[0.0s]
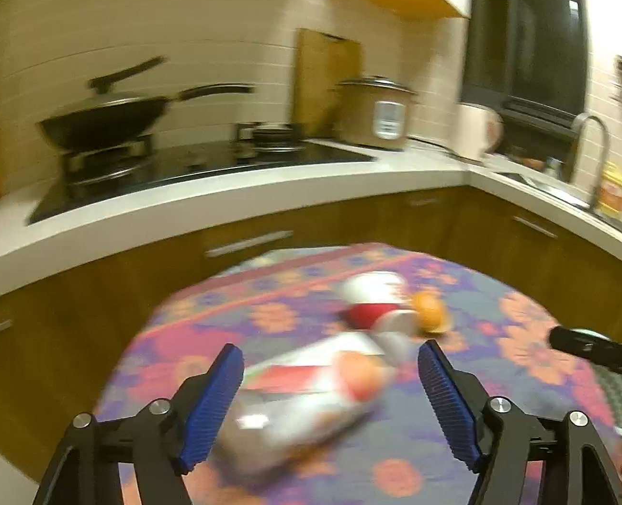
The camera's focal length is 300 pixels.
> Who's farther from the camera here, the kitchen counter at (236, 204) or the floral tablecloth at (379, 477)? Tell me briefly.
The kitchen counter is further away.
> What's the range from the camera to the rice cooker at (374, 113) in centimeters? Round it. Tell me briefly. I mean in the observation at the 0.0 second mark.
The depth is 84 cm.
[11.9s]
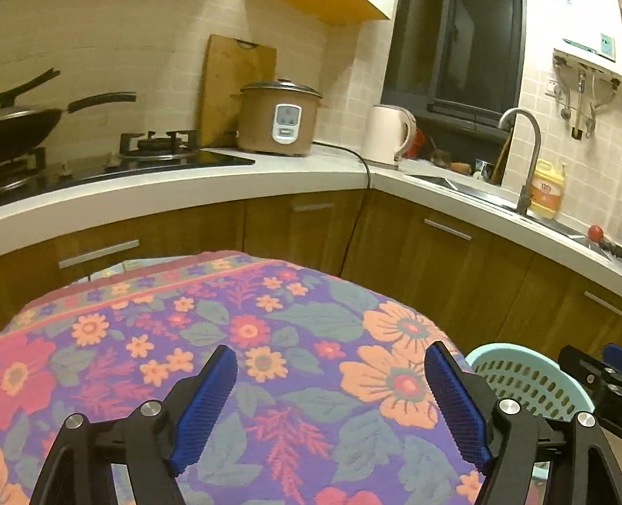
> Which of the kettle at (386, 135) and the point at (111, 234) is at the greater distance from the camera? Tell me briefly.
The kettle at (386, 135) is further away.
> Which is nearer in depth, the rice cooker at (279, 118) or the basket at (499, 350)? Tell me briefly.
Going with the basket.
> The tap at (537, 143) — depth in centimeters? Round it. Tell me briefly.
80 cm.
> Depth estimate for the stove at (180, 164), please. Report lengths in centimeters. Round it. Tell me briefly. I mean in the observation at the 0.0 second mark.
Depth: 50 cm.
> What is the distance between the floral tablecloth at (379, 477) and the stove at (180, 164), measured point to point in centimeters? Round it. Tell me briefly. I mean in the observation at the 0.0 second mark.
Best guess: 56 cm.
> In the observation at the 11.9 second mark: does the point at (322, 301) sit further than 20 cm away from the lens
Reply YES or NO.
YES.
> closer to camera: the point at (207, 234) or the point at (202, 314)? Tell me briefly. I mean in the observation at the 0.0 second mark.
The point at (202, 314).
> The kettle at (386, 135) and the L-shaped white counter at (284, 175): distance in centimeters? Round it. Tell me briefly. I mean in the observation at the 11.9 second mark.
Roughly 57 cm in a straight line.
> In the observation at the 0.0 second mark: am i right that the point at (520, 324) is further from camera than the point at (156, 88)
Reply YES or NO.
NO.
